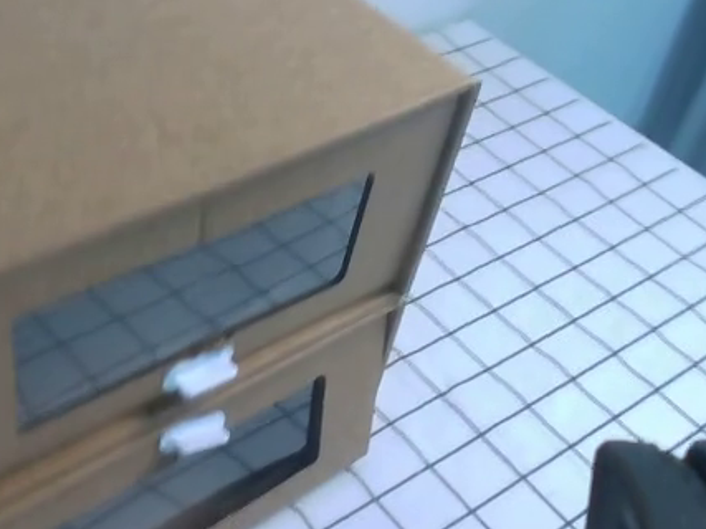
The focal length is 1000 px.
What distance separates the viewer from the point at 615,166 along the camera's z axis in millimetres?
920

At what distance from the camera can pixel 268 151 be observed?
0.393m

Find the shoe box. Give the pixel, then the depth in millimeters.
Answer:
[98, 109], 392 millimeters

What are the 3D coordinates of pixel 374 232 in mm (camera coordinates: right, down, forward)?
(10, -15, 472)

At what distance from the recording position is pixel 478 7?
43.08 inches

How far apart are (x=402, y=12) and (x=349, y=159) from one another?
0.637 m

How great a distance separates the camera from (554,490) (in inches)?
25.69

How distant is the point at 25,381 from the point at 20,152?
87 mm

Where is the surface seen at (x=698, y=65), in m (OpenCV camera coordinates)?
(0.504, -0.291, 1.526)

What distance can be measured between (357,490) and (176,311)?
0.251m

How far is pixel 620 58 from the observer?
1.369m

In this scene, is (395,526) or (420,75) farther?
(395,526)

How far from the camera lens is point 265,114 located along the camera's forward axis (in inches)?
16.06

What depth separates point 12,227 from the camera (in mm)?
337

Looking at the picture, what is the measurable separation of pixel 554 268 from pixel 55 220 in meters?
0.533

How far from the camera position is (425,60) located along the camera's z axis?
0.456m

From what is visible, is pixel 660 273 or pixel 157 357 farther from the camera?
pixel 660 273
